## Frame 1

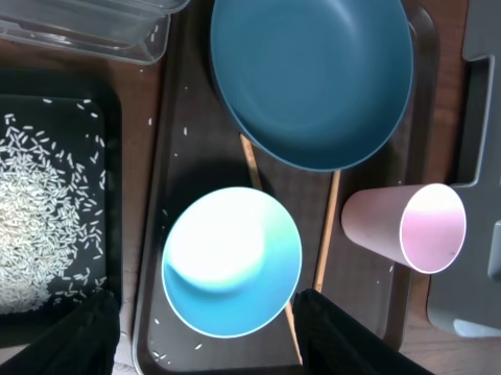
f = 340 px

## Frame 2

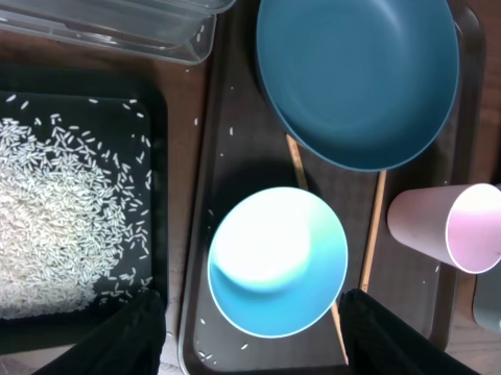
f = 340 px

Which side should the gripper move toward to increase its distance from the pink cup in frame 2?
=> Left.
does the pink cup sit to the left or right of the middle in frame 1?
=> Right.
